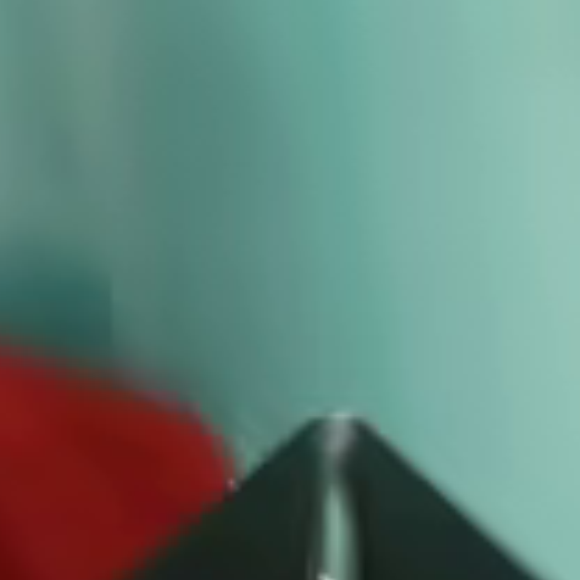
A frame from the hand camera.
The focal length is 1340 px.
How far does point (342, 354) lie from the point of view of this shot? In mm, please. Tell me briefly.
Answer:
About 335 millimeters from the camera.
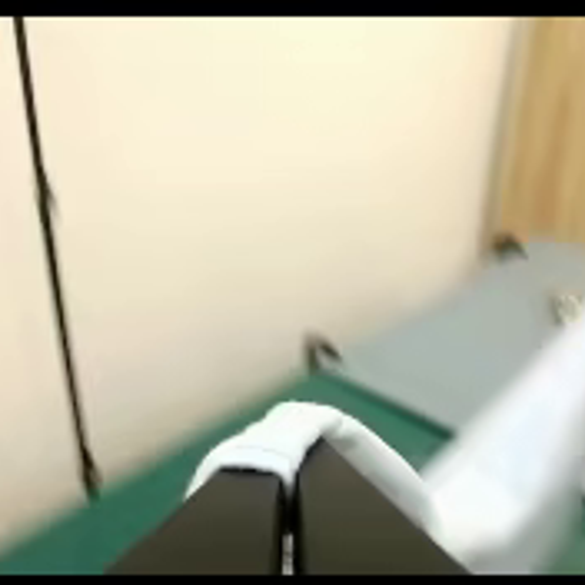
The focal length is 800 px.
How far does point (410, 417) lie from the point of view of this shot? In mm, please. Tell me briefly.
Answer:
About 1356 millimeters from the camera.
